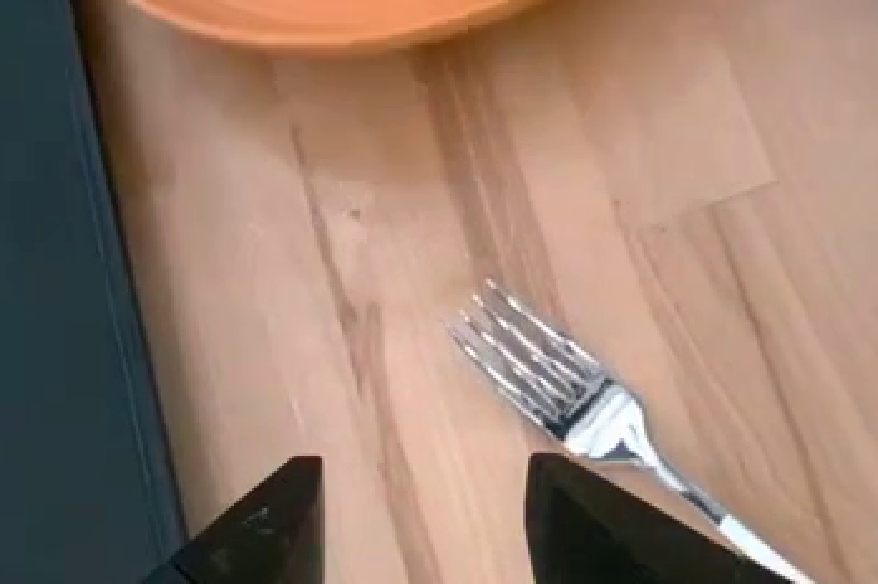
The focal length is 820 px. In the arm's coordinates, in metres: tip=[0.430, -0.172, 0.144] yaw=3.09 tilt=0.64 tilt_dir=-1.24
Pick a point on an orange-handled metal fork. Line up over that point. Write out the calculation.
Orange-handled metal fork: pixel (587, 406)
Going straight down, the gripper lands at: (520, 537)
Error right in the image ≈ 0.022 m
Error up in the image ≈ 0.038 m
Image right, in the arm's axes = (cos(yaw), sin(yaw)) = (cos(3.09), sin(3.09)) = (-0.999, 0.052)
Image up, in the arm's axes = (-sin(yaw), cos(yaw)) = (-0.052, -0.999)
Move = error right × image right + error up × image up = 0.022 × (-0.999, 0.052) + 0.038 × (-0.052, -0.999) = (-0.024, -0.037) m
Goal = tip + move = (0.430, -0.172) + (-0.024, -0.037) = (0.406, -0.209) m
Distance to move = √((-0.024)² + (-0.037)²) = 0.044 m
Lined up to begin with (within 0.02 m)? 0.044 ≥ 0.02, so no
